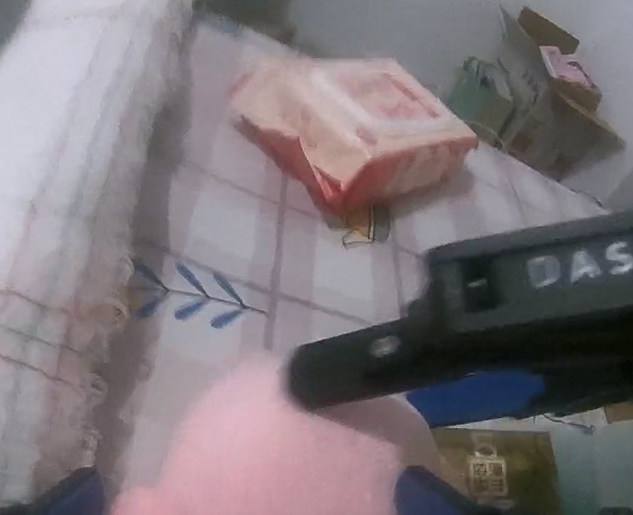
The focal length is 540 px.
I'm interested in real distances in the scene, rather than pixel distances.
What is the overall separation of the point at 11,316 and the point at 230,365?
115 mm

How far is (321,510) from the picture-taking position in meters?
0.14

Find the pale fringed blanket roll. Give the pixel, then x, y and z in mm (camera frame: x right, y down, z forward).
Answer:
(16, 235), at (-101, -11, 162)

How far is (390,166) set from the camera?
1.123ft

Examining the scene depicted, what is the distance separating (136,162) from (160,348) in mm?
85

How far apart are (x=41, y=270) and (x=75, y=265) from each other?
0.047 feet

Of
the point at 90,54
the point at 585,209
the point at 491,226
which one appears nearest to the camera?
the point at 90,54

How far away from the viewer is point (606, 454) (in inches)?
8.53

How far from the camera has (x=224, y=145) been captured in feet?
1.14

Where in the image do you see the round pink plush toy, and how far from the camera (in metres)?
(266, 499), 0.136 metres

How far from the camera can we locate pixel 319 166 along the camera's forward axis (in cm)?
33.0

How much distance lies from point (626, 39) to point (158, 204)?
186.2 centimetres

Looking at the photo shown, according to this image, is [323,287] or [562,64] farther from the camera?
[562,64]

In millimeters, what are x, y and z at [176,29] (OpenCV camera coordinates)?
(-94, -167, 350)

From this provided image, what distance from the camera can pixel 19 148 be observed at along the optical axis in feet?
0.62

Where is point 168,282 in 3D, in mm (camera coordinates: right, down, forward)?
(-72, 11, 254)

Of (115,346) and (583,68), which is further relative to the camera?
(583,68)

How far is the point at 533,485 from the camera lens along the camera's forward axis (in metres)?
0.21

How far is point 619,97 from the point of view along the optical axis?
1.55 metres
